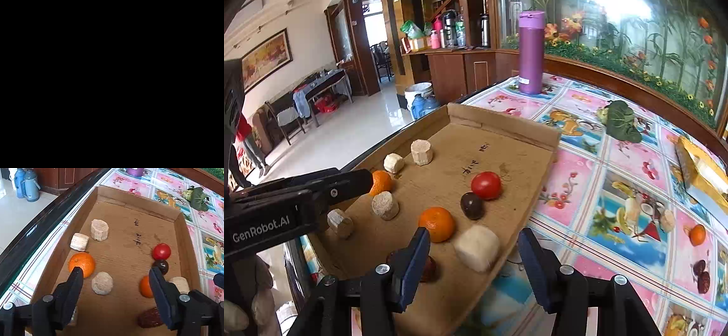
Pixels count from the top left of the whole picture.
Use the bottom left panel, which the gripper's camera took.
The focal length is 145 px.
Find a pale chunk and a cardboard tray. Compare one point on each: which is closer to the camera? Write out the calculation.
Pale chunk: at (102, 283), depth ≈ 16.8 cm
Cardboard tray: at (185, 243), depth ≈ 25.7 cm
Compare the depths: 16.8 < 25.7
Closer to the camera: pale chunk
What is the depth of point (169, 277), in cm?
21.8
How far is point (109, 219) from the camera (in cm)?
29.0
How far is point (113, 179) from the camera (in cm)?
43.0
